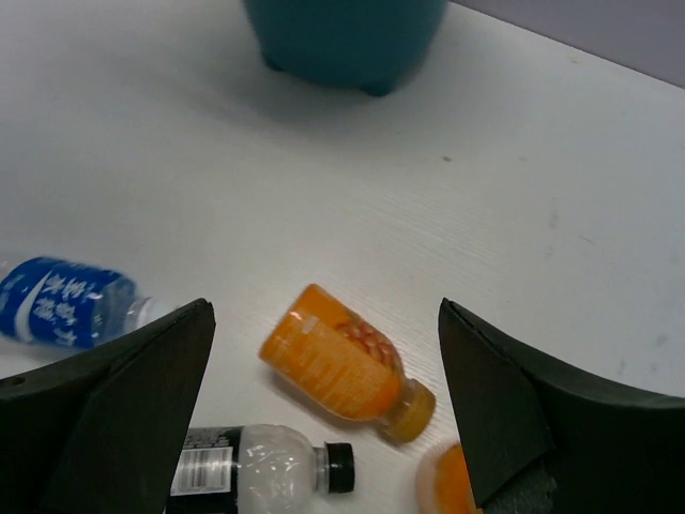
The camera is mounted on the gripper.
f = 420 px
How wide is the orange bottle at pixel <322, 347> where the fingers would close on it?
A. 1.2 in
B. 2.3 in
B.
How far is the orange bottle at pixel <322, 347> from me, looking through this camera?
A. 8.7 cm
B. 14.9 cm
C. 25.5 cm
C.
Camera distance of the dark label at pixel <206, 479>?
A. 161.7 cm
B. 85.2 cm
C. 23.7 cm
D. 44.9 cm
C.
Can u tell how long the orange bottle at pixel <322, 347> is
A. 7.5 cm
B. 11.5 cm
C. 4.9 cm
B.
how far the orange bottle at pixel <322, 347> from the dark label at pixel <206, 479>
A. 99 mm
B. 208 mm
A.
